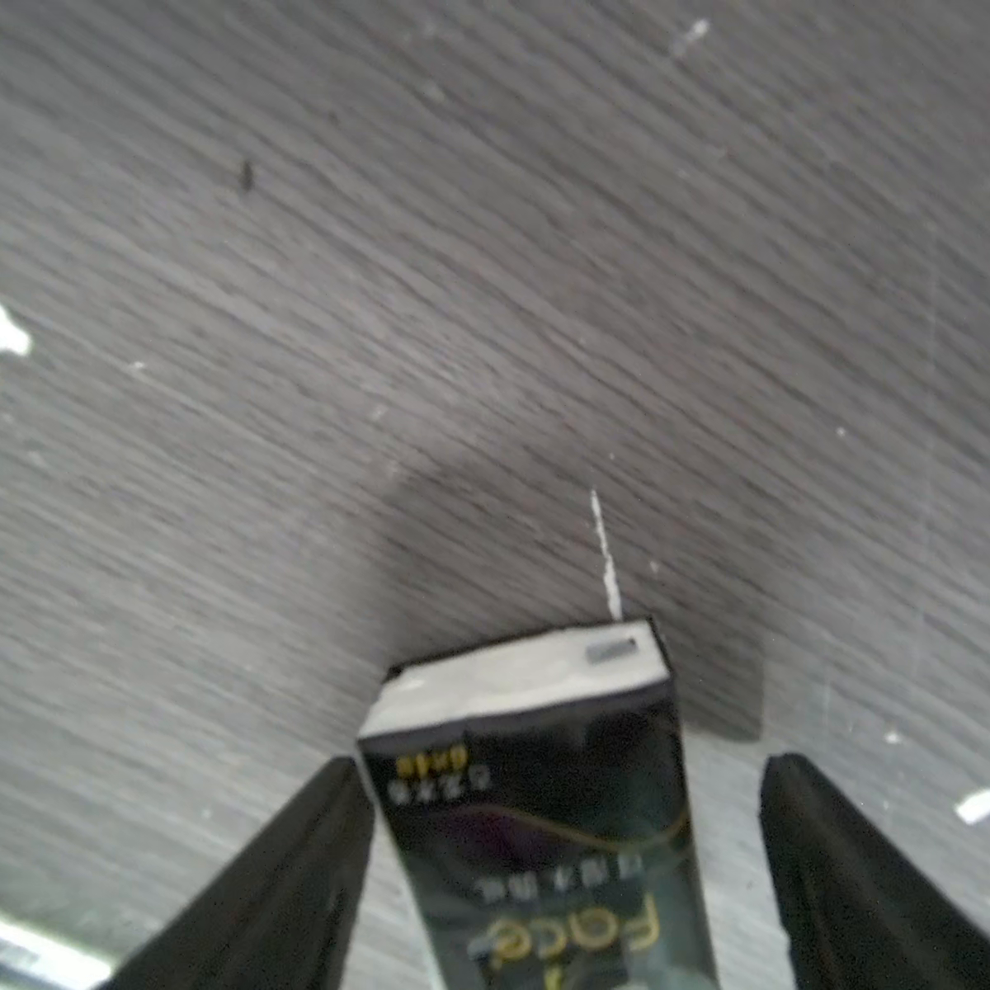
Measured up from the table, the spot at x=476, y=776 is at 2 centimeters.
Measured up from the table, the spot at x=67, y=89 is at 0 centimeters.
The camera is 9 centimeters above the table.
